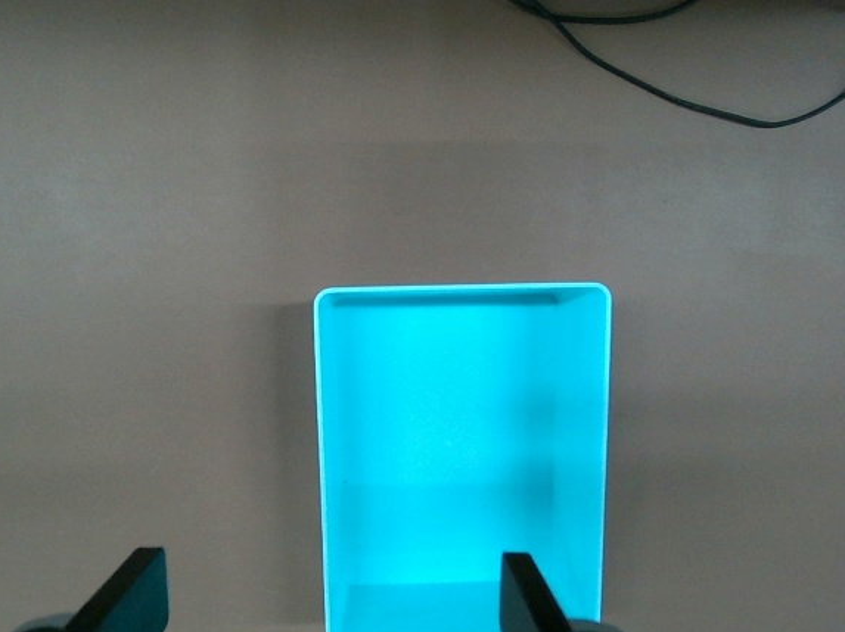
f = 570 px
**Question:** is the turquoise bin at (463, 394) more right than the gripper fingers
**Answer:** Yep

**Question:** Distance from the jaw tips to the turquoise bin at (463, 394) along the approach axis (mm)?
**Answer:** About 394 millimeters along the axis.

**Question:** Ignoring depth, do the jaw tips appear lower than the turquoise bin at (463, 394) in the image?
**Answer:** Yep.

